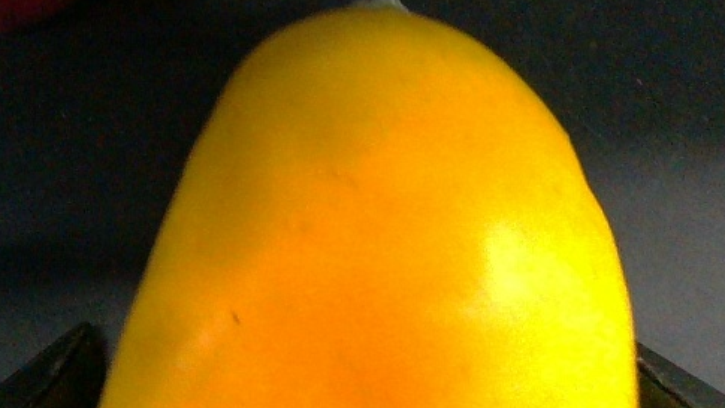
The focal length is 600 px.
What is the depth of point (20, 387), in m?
0.080
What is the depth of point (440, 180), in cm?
6.1
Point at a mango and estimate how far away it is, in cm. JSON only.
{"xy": [369, 320], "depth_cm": 5.8}
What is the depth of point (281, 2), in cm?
11.7
